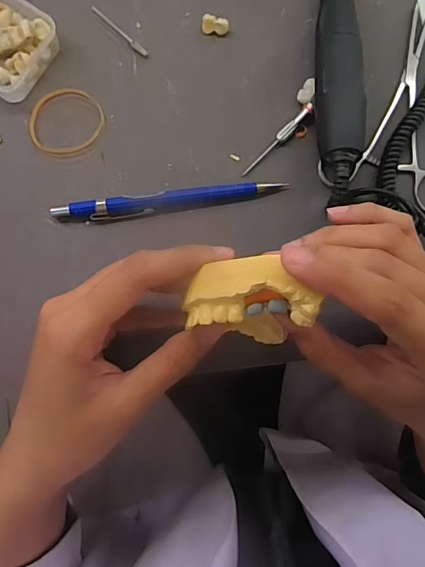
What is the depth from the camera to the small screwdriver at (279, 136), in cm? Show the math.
Edge pixels: (242, 176), (313, 107)
True size parallel to the image plane ≈ 6.1 cm
Size in the image = √((313 − 242)² + (176 − 107)²) = 99 px
Focal length ≈ 440 px
Depth = focal length × true size / size in the image = 440 × 6.1 / 99 = 27.1 cm
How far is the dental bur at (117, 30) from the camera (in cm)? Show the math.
Edge pixels: (93, 6), (147, 57)
True size parallel to the image plane ≈ 4.8 cm
Size in the image = √((147 − 93)² + (57 − 6)²) = 74 px
Depth = focal length × true size / size in the image = 440 × 4.8 / 74 = 28.5 cm
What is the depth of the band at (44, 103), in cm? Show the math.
Edge pixels: (28, 121), (105, 121)
True size parallel to the image plane ≈ 4.7 cm
Size in the image = 105 − 28 = 77 px
Depth = focal length × true size / size in the image = 440 × 4.7 / 77 = 26.9 cm
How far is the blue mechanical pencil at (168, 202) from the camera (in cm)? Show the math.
Edge pixels: (50, 215), (288, 186)
True size parallel to the image plane ≈ 14.4 cm
Size in the image = √((288 − 50)² + (215 − 186)²) = 240 px
Depth = focal length × true size / size in the image = 440 × 14.4 / 240 = 26.4 cm
